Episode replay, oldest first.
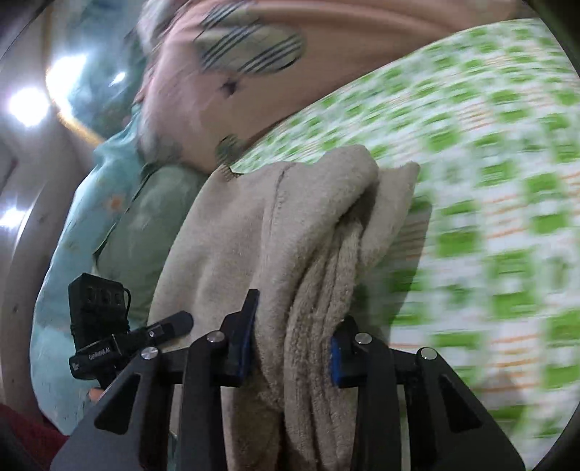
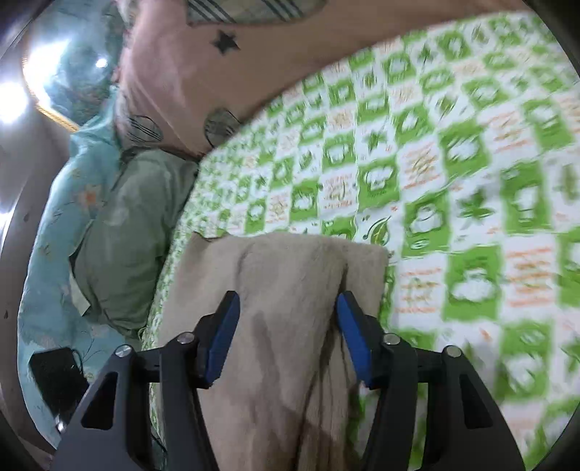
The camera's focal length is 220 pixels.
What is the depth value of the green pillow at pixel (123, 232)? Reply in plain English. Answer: Approximately 18.5 inches.
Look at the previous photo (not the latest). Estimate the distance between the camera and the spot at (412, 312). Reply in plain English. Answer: Close to 5.1 inches.
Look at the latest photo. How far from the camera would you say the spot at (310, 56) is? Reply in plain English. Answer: Around 9.2 inches.
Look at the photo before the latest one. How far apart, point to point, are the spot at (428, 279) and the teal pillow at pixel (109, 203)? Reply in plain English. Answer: Straight line: 36.1 inches.
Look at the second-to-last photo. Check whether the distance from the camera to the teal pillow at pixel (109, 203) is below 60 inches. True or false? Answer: True
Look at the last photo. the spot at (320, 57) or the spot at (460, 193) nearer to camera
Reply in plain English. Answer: Should be the spot at (460, 193).
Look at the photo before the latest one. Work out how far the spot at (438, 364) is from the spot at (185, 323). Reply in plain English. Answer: 7.4 inches or so.
